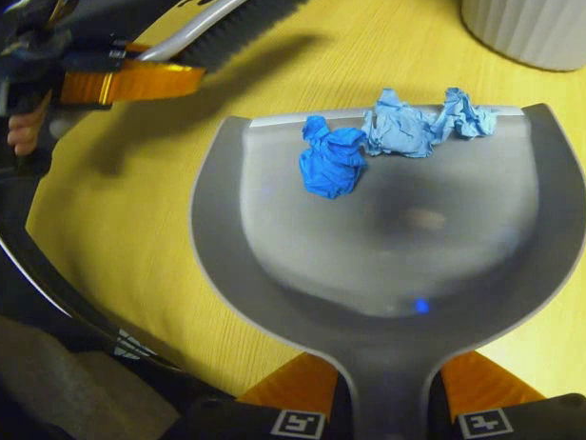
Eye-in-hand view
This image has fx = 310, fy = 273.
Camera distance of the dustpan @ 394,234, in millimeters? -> 155mm
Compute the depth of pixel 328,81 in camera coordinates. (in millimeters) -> 258mm
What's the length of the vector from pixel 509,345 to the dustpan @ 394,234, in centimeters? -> 12.5cm
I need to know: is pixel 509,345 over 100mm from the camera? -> yes
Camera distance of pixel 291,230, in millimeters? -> 173mm
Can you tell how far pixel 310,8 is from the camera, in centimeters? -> 30.8cm
